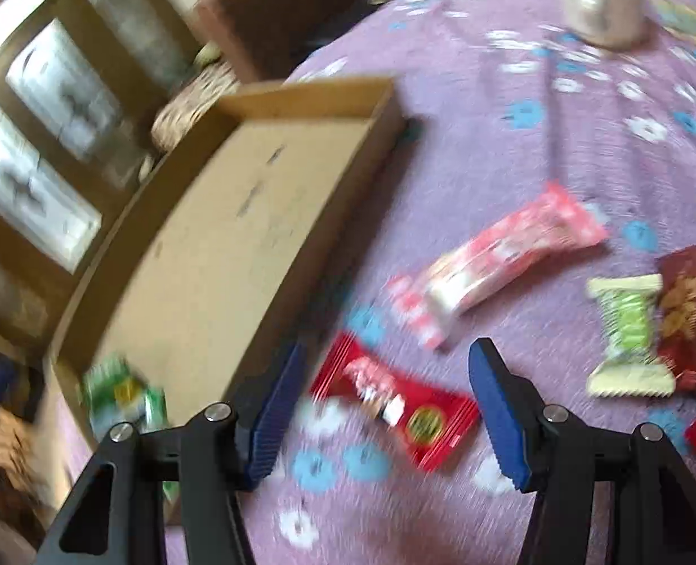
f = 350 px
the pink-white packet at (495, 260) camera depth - 12.9 centimeters
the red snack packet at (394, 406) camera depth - 12.8 centimeters
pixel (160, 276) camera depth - 24.5 centimeters
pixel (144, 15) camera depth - 187.2 centimeters
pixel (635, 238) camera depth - 11.8 centimeters
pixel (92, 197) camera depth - 222.8 centimeters
